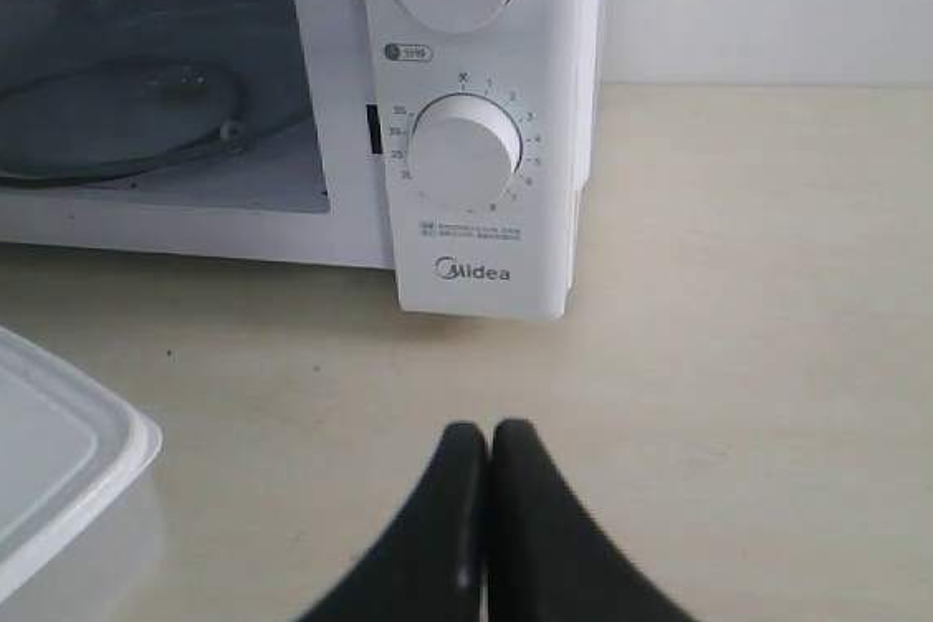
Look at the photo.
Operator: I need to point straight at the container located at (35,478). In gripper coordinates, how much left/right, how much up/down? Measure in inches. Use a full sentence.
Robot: The alignment correction needed for the container located at (35,478) in the gripper's own frame is 6.0 in to the left and 3.7 in down.
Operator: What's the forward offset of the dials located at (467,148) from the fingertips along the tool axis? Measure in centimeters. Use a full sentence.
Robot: The forward distance from the fingertips along the approach axis to the dials located at (467,148) is 21.3 cm.
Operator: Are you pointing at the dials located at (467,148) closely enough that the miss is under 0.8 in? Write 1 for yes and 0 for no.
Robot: 1
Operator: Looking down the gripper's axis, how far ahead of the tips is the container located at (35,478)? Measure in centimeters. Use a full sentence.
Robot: Projected onto the approach axis, the distance from the fingertips to the container located at (35,478) comes to 13.4 cm.
